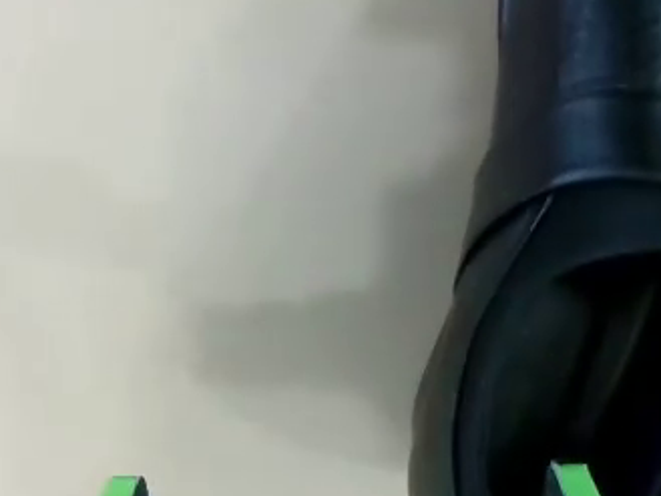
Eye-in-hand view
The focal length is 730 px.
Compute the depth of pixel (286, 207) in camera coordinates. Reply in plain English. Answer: 23.4 centimeters.
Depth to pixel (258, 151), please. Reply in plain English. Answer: It's roughly 23.0 centimeters from the lens.
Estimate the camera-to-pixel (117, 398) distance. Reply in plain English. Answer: Close to 25.4 centimeters.
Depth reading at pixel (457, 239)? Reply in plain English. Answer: Estimated at 23.5 centimeters.
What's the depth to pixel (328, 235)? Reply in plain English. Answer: Around 23.6 centimeters.
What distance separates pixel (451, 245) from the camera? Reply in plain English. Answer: Its depth is about 23.6 centimeters.
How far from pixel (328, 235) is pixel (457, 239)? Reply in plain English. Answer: I'd say 4.2 centimeters.
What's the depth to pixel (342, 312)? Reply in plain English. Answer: Its depth is about 24.3 centimeters.
